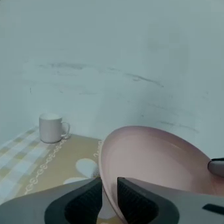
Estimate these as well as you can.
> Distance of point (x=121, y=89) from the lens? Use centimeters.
About 39.2cm.
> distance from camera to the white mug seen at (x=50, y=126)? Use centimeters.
About 29.2cm.
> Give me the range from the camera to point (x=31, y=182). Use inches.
About 5.5in.
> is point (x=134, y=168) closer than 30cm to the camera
Yep.
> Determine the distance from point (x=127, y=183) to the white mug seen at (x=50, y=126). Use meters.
About 0.306m.
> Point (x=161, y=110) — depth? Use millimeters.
About 410mm.
